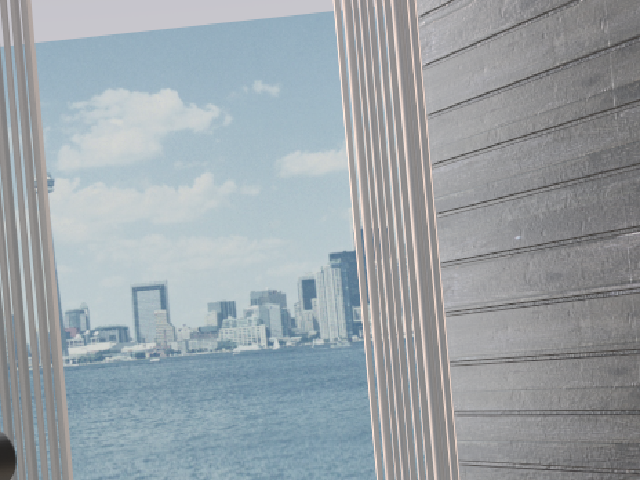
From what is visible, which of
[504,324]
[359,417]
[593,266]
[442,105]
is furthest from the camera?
[359,417]

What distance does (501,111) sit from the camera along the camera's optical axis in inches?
116

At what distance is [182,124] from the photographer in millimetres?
32717

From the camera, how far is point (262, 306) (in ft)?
106

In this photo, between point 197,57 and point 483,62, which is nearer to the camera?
point 483,62

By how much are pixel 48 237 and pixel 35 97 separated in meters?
0.36

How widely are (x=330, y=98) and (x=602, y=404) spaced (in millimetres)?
30456

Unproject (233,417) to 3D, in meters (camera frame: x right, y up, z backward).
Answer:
(-2.27, -4.68, -32.02)

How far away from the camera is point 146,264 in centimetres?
3236

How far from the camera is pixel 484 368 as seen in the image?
118 inches

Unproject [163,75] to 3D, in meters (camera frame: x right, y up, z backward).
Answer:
(-4.18, 4.37, -32.85)

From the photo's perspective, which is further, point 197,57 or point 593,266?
point 197,57

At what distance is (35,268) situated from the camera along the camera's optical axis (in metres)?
3.07

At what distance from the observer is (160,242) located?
1276 inches

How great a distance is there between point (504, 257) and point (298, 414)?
29474mm

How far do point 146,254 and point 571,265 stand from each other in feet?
98.7

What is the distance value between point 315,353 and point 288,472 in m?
3.21

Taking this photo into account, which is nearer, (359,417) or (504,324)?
(504,324)

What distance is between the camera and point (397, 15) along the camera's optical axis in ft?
12.3

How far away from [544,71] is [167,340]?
2986cm

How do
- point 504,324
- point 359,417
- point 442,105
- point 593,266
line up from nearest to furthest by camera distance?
point 593,266
point 504,324
point 442,105
point 359,417

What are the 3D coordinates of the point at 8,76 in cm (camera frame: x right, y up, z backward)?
(-79, 41, -310)

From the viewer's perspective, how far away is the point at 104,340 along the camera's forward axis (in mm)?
32166
